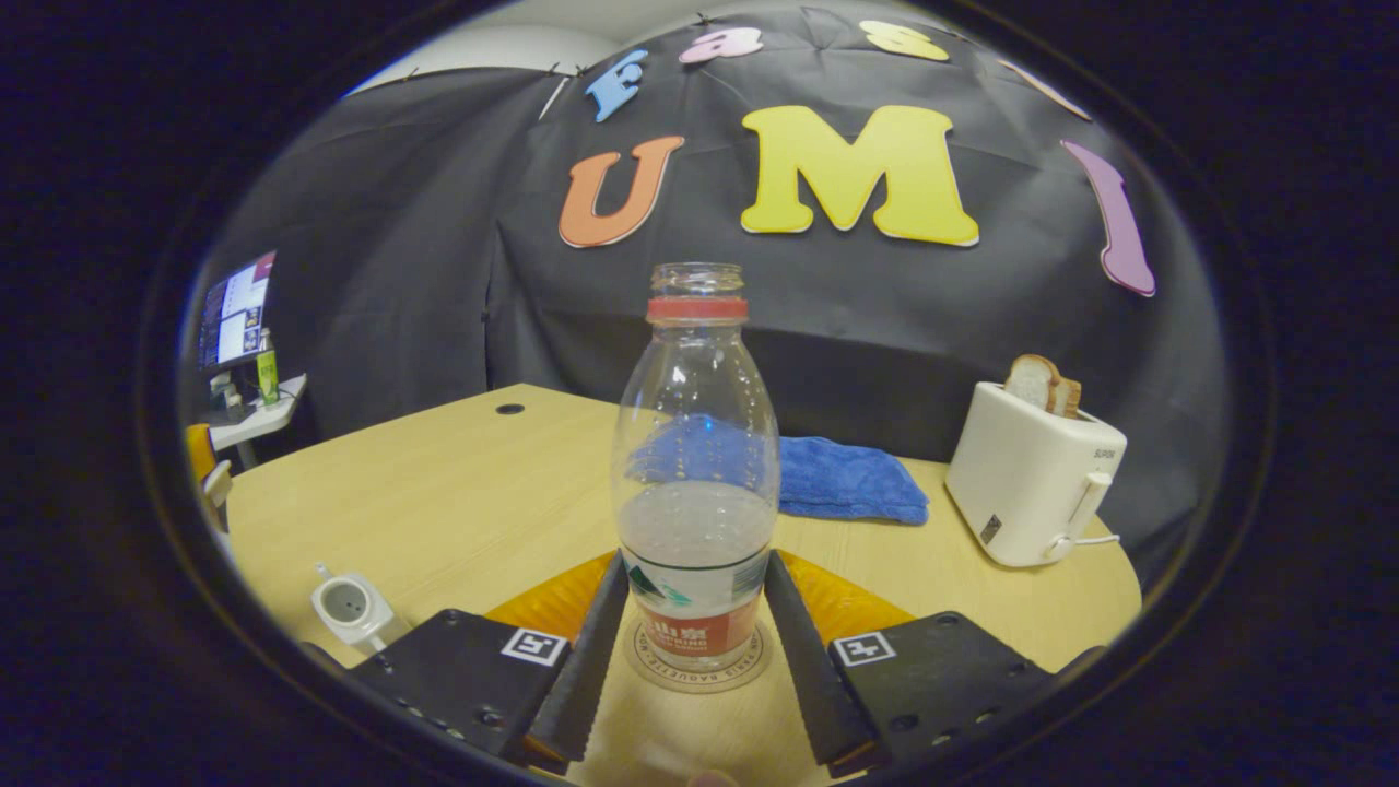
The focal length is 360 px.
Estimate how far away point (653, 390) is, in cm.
10.1
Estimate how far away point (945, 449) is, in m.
0.422
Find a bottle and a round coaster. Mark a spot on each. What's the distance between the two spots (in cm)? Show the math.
Bottle: pixel (696, 424), depth ≈ 9.7 cm
Round coaster: pixel (672, 679), depth ≈ 13.9 cm
Offset across the image ≈ 14.7 cm
Depth offset = 13.9 - 9.7 = 4.2 cm
Total distance = sqrt(offset across the image^2 + depth offset^2) = sqrt(14.7^2 + 4.2^2) = 15.3 cm
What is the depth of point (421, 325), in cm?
77.3
